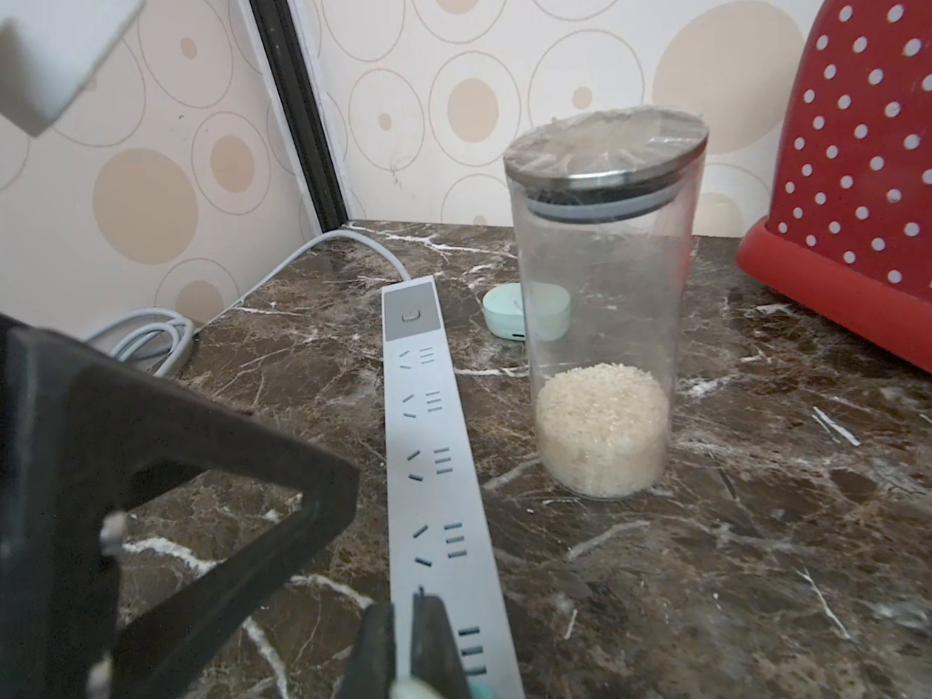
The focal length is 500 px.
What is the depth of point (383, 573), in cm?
23.8
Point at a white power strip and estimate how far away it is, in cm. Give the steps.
Position in the image: (442, 552)
Opposite edges: (389, 553), (488, 532)
Span in the image = √((488 - 389)² + (553 - 532)²) = 101 px
Physical span ≈ 4.3 cm
Distance from the camera = focal length · physical span / span in the image = 500 · 4.3 / 101 = 21.3 cm
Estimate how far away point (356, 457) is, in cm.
30.2
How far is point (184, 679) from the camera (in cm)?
8.6
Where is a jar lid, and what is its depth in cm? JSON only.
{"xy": [629, 146], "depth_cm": 16.5}
